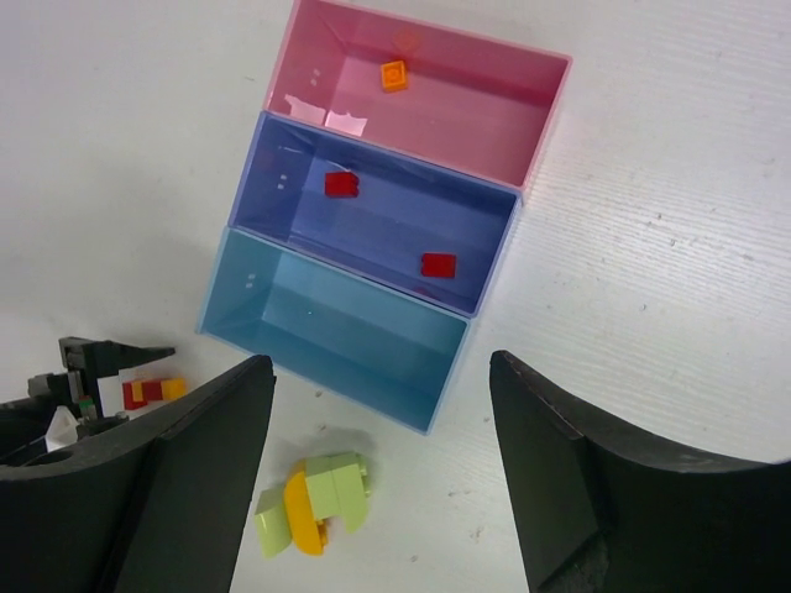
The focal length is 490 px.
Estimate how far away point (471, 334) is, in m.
0.35
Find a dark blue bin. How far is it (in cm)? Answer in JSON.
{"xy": [383, 225], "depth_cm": 35.5}
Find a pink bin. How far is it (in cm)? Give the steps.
Pixel: (476, 117)
Endpoints: (284, 46), (549, 125)
Size in pixels = √((549 − 284)² + (125 − 46)²) = 277 px
True size ≈ 17.5 cm
Depth = focal length × true size ÷ size in pixels = 490 × 17.5 ÷ 277 = 31.0 cm
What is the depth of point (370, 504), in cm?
37.6
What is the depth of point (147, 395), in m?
0.38
